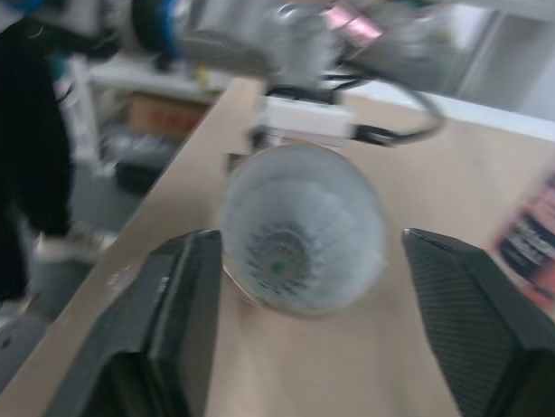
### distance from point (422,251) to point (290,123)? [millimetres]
121 mm

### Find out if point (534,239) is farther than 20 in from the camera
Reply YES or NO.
NO

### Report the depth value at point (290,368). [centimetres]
22.3 cm

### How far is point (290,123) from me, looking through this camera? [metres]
0.194 m

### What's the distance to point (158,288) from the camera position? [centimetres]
6.5 cm

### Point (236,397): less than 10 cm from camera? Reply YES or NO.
NO

